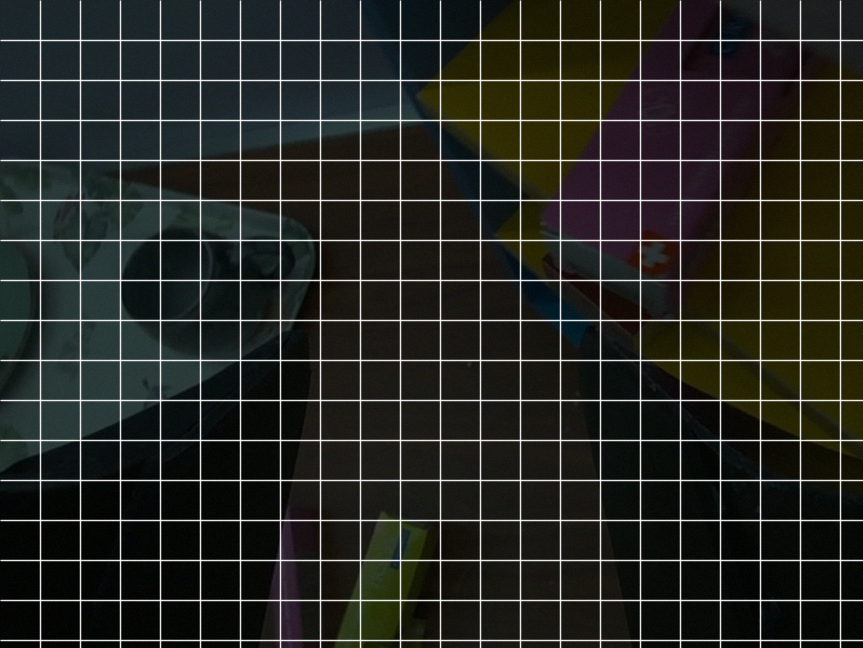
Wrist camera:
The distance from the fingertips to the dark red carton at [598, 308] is 6.1 inches.
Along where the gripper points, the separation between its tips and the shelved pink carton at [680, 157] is 1.8 inches.
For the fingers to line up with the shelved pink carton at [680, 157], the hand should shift 2.4 inches to the right.
